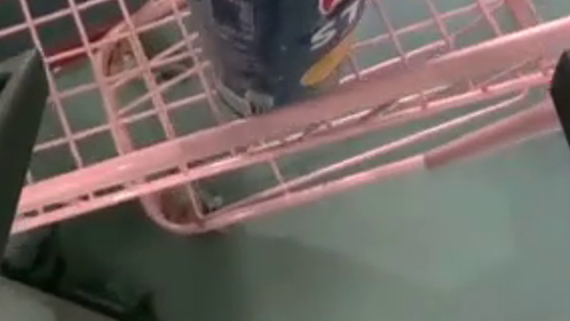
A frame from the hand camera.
Find the depth of pixel (x=458, y=255). Use cm. Round it. Say it as you would aloud. -> ninety centimetres
Less than 200 centimetres between the lens and pixel (x=173, y=313)? (yes/no) -> yes
How far away from the viewer does pixel (x=306, y=303) sit? Use cm. Round it. Say it as you would aloud. -> ninety centimetres
In this picture, how far from the camera is pixel (x=502, y=275)? Use cm. Round it. Say it as you would aloud. -> ninety centimetres
